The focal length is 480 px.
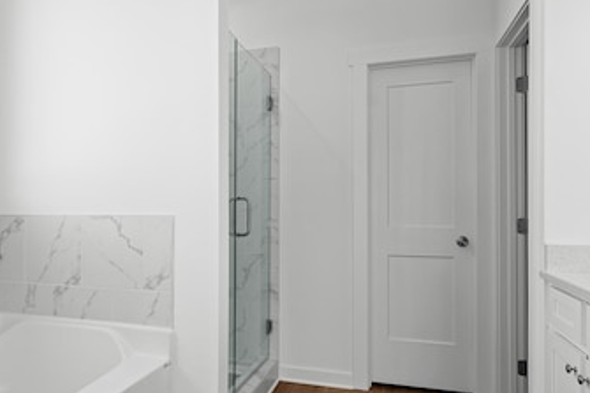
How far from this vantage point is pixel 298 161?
320cm

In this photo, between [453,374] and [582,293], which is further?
[453,374]

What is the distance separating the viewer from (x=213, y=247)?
197 cm

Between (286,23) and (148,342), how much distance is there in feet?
7.33

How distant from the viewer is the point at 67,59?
6.99 feet

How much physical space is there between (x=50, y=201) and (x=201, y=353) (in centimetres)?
101

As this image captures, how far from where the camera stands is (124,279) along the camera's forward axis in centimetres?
204

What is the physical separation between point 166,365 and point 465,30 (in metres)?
2.50

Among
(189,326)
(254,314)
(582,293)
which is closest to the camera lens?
(582,293)

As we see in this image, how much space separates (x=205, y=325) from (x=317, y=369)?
4.53 ft

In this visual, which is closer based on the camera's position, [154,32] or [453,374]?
[154,32]

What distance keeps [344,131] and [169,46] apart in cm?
142

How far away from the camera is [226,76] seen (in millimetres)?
2072

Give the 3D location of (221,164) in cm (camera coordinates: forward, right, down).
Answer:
(199, -32, -13)

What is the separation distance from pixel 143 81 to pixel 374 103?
1627mm

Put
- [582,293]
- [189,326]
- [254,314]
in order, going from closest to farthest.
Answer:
[582,293] < [189,326] < [254,314]

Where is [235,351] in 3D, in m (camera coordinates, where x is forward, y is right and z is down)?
(2.39, -0.31, 0.78)

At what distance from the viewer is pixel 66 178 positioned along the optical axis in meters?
2.12

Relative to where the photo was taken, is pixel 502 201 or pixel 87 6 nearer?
pixel 87 6

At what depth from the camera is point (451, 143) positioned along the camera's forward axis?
3.11 meters

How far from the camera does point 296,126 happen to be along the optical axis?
320 centimetres

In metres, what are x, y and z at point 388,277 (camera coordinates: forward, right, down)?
(3.18, 0.56, 0.52)

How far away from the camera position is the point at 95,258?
207 centimetres
